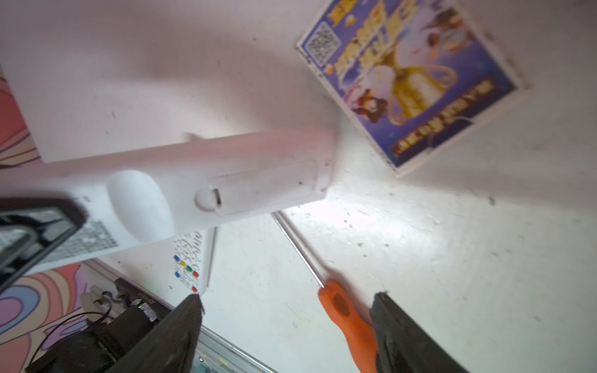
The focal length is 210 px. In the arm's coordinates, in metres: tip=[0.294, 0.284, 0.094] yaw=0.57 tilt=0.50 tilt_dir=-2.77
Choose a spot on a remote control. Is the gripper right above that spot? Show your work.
Remote control: pixel (226, 180)
Where the gripper would land: (334, 219)
Error right in the image ≈ -0.041 m
Error up in the image ≈ 0.045 m
Image right, in the arm's axes = (cos(yaw), sin(yaw)) = (cos(0.57), sin(0.57)) = (0.842, 0.540)
Image up, in the arm's axes = (-sin(yaw), cos(yaw)) = (-0.540, 0.842)
Move = error right × image right + error up × image up = -0.041 × (0.842, 0.540) + 0.045 × (-0.540, 0.842) = (-0.059, 0.016) m
Target = tip + move = (0.294, 0.284) + (-0.059, 0.016) = (0.235, 0.300) m
Distance to move = √((-0.059)² + 0.016²) = 0.061 m
Lined up (within 0.02 m)? 0.061 ≥ 0.02, so no
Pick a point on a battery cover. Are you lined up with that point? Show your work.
Battery cover: pixel (264, 187)
Where the gripper would land: (334, 219)
Error right in the image ≈ -0.027 m
Error up in the image ≈ 0.039 m
Image right, in the arm's axes = (cos(yaw), sin(yaw)) = (cos(0.57), sin(0.57)) = (0.842, 0.540)
Image up, in the arm's axes = (-sin(yaw), cos(yaw)) = (-0.540, 0.842)
Move = error right × image right + error up × image up = -0.027 × (0.842, 0.540) + 0.039 × (-0.540, 0.842) = (-0.044, 0.018) m
Target = tip + move = (0.294, 0.284) + (-0.044, 0.018) = (0.250, 0.302) m
Distance to move = √((-0.044)² + 0.018²) = 0.048 m
Lined up (within 0.02 m)? 0.048 ≥ 0.02, so no
